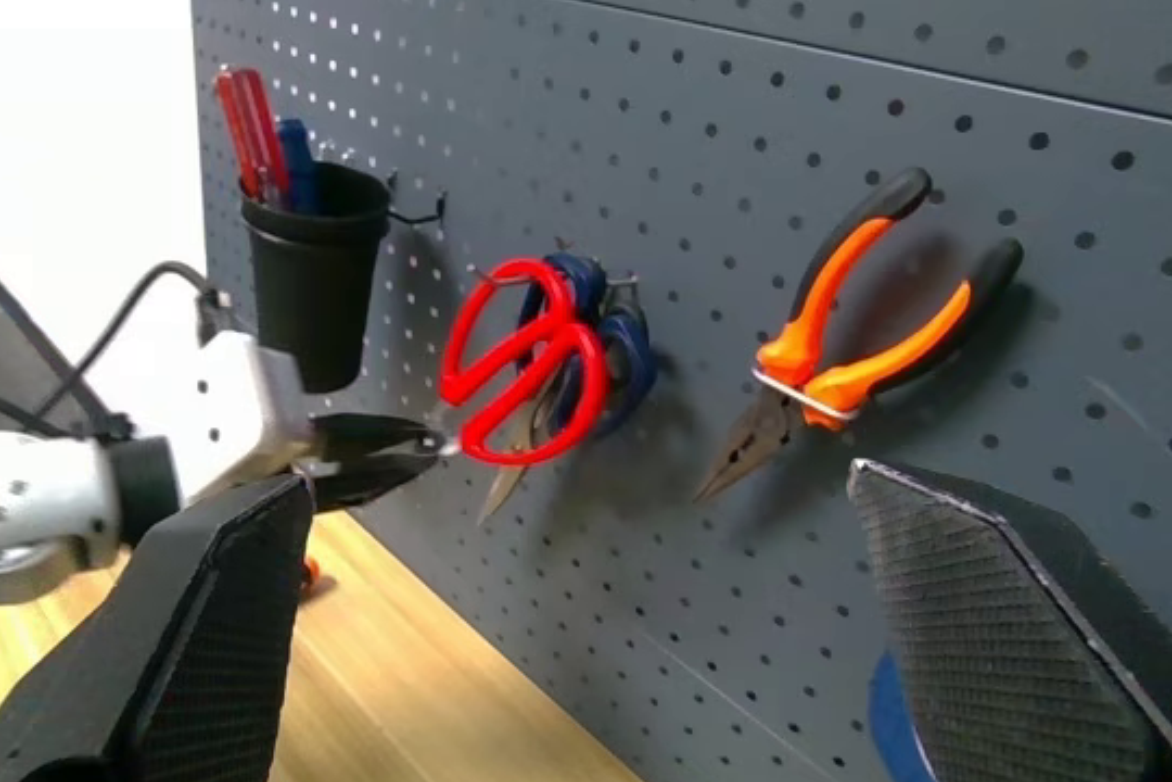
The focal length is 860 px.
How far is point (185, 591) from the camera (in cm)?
7.1
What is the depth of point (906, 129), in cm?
29.8
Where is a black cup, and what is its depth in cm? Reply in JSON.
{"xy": [313, 259], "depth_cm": 45.7}
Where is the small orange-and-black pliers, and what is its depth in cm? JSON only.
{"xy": [825, 400], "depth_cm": 32.0}
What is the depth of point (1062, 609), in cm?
6.8
